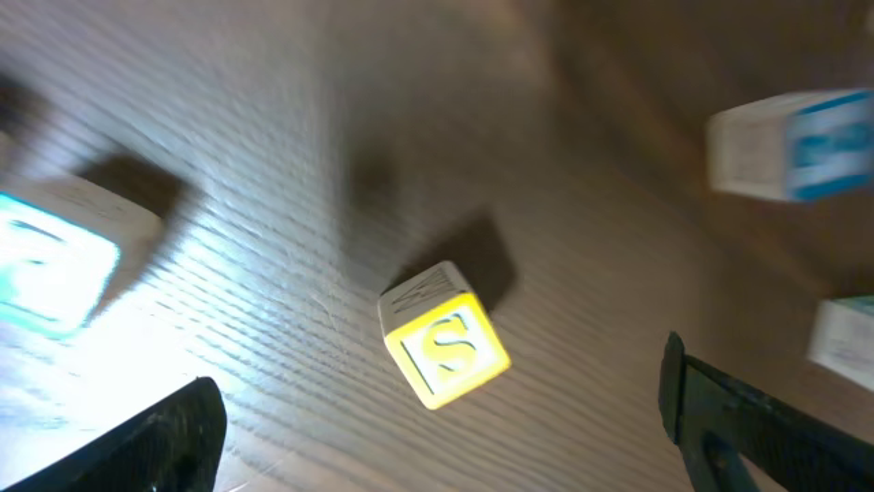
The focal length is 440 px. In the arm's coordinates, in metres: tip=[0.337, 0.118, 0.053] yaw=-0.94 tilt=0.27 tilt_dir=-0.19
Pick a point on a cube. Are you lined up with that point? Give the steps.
Cube: at (444, 346)
Where the gripper would land: (408, 337)
Gap right in the image ~ 0.010 m
Gap up in the image ~ -0.003 m
Image right, in the arm's axes = (cos(yaw), sin(yaw)) = (cos(-0.94), sin(-0.94)) = (0.590, -0.808)
Image up, in the arm's axes = (-sin(yaw), cos(yaw)) = (0.808, 0.590)
Move = gap right * image right + gap up * image up = 0.010 * (0.590, -0.808) + (-0.003) * (0.808, 0.590) = (0.003, -0.010) m
New position = tip + move = (0.337, 0.118) + (0.003, -0.010) = (0.340, 0.108) m
Length of the move = sqrt(0.003**2 + (-0.010)**2) = 0.010 m
Lined up (within 0.02 m)? 0.010 < 0.02, so yes
